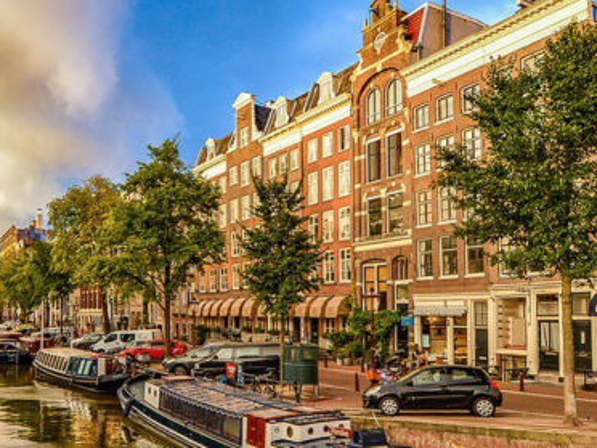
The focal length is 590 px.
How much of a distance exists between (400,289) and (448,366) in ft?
65.1

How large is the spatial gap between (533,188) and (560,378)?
15.8 meters

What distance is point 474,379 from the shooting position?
21.1 metres

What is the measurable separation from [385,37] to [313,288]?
21.2 metres

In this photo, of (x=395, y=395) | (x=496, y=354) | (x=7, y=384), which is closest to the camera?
(x=395, y=395)

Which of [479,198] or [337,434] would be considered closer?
[337,434]

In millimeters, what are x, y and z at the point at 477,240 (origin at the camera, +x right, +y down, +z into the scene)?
(5747, 586, 19905)

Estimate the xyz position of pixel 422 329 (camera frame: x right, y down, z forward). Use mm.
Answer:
(7898, 6937, 38596)

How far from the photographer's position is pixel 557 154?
63.4 feet

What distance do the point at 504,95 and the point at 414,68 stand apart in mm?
21783

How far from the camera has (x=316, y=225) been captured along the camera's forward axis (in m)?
49.4

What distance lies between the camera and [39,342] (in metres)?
62.8

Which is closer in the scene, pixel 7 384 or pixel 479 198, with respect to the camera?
pixel 479 198

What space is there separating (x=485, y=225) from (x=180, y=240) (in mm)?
29627

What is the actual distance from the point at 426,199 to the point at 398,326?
871cm

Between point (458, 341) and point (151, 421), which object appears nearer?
point (151, 421)

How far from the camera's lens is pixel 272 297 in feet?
104

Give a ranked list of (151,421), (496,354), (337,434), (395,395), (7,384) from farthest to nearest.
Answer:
(7,384) > (496,354) > (151,421) > (395,395) > (337,434)

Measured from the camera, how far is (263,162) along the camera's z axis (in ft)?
192

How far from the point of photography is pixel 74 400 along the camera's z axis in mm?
36320

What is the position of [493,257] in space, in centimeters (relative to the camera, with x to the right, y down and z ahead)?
(612, 113, 1943)

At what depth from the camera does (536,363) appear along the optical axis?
31.7 metres

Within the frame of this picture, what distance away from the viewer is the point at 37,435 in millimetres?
25807
